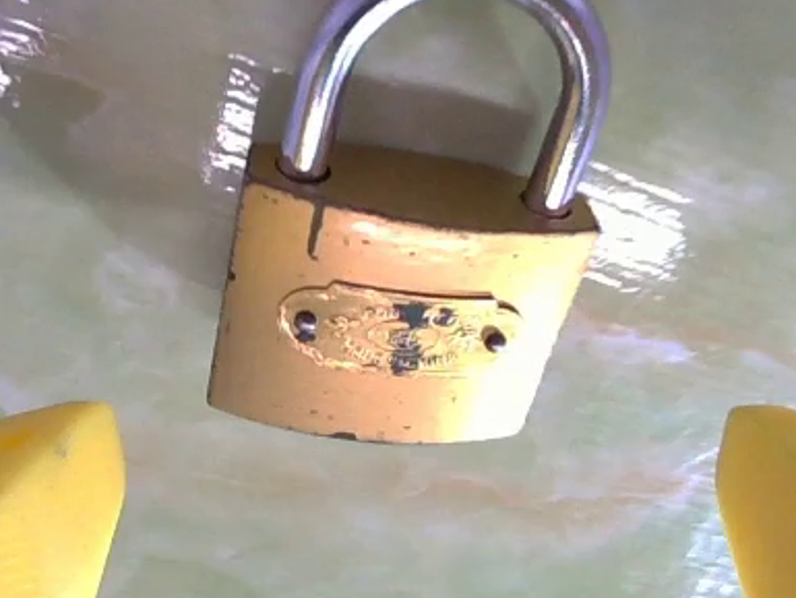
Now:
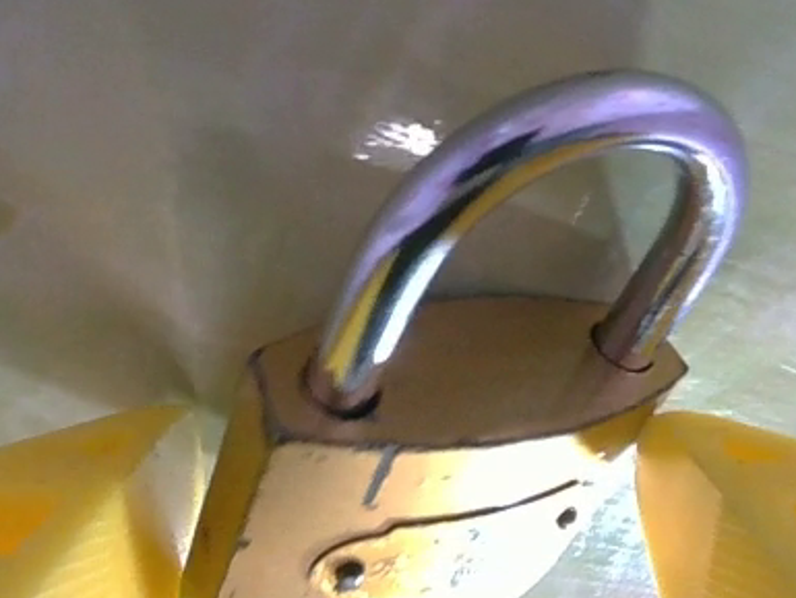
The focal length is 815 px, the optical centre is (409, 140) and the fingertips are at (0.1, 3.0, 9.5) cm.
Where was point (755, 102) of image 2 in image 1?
out of view
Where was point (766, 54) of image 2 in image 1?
out of view
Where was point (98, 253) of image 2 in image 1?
[158, 128]
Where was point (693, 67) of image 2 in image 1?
out of view
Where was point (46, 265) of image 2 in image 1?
[123, 138]
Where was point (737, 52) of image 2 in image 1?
out of view
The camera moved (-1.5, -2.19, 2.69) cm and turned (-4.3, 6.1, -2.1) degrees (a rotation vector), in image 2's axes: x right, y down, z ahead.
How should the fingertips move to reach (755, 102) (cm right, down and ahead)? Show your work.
Match in image 1: out of view, so can't triangulate
Depth by eye ≈ 7.9 cm
Right of the camera = (x - centre x) * depth / focal length = (755 - 409) * 7.9 / 815 = 3.4 cm
Down from the camera = (y - centre y) * depth / focal length = (102 - 140) * 7.9 / 815 = -0.4 cm
From the fingertips = (right, down, depth) - fingertips = (3.4, -0.4, 7.9) - (0.1, 3.0, 9.5) = (3.3, -3.4, -1.6) cm
Between the fingers? no
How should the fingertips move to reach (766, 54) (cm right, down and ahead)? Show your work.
Match in image 1: out of view, so can't triangulate
Depth by eye ≈ 7.6 cm
Right of the camera = (x - centre x) * depth / focal length = (766 - 409) * 7.6 / 815 = 3.3 cm
Down from the camera = (y - centre y) * depth / focal length = (54 - 140) * 7.6 / 815 = -0.8 cm
From the fingertips = (right, down, depth) - fingertips = (3.3, -0.8, 7.6) - (0.1, 3.0, 9.5) = (3.2, -3.8, -1.9) cm
Between the fingers? no
